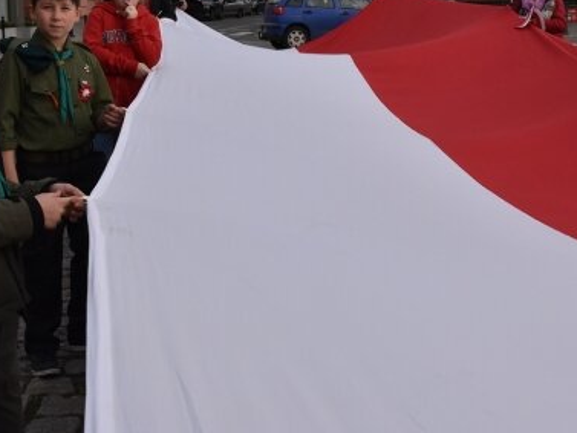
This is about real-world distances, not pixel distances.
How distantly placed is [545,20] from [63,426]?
5.85 metres

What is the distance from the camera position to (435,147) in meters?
4.58

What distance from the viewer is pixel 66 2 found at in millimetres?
4183

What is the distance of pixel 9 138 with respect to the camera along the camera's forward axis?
4.25 meters

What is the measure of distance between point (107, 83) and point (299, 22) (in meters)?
20.7

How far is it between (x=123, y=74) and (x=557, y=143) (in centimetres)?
207

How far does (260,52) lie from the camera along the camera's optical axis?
21.1 feet

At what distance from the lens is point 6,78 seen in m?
4.25

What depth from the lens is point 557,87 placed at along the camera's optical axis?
583cm

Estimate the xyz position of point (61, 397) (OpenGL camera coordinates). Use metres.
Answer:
(-0.94, -0.74, -4.49)

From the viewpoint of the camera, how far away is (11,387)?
294 centimetres

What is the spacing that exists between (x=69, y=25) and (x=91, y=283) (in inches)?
75.9

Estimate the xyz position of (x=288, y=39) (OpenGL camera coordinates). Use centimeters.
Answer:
(0, 421, -2526)

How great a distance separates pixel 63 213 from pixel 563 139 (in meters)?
2.74

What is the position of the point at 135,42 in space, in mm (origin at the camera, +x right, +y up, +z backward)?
(-734, 837, -5115)

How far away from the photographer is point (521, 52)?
6598 mm

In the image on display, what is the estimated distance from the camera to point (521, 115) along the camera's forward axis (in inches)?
213

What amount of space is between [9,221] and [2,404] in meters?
0.62
